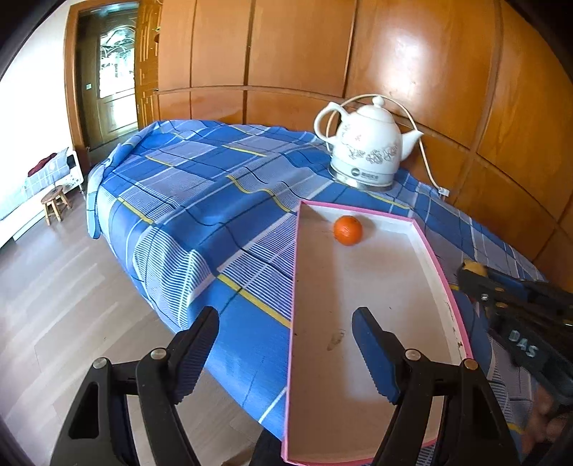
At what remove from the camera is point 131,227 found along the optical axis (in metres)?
0.292

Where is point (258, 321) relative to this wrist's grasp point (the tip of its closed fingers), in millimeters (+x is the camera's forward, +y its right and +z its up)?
(69, -24, -33)

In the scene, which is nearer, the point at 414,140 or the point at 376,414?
the point at 376,414

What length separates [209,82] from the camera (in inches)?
27.45

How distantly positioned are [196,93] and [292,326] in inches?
42.24

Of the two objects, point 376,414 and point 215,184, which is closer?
point 376,414

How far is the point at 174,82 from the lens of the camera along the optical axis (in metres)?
0.795

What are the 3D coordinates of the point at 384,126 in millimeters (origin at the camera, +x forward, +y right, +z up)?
(346, 194, 240)

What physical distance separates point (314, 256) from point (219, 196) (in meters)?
0.182

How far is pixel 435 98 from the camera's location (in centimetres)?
35.3

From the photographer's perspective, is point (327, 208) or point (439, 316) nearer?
point (439, 316)

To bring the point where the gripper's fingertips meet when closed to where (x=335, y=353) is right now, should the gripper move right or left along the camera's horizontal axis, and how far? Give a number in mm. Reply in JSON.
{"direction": "right", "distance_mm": 46}

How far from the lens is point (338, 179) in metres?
0.439

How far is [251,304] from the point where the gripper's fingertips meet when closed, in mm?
90

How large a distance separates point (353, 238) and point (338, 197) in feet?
0.463

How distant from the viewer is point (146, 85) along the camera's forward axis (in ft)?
4.652

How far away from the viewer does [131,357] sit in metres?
0.583

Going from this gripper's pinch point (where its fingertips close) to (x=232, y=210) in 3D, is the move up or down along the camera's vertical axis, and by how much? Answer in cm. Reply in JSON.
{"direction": "up", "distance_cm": 8.8}

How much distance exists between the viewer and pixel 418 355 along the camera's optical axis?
6.8 centimetres

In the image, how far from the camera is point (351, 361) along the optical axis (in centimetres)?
17.4

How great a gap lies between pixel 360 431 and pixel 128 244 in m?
0.381

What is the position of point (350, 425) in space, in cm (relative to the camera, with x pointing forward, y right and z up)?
(13.0, 5.3, -14.2)

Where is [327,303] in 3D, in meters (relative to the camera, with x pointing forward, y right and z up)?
(0.218, 0.043, -0.055)

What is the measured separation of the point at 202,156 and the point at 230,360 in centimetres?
48.0

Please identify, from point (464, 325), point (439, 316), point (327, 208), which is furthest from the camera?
point (327, 208)

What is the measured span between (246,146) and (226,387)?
559 millimetres

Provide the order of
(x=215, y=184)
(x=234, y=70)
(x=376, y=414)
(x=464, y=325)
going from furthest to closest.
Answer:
1. (x=234, y=70)
2. (x=215, y=184)
3. (x=464, y=325)
4. (x=376, y=414)
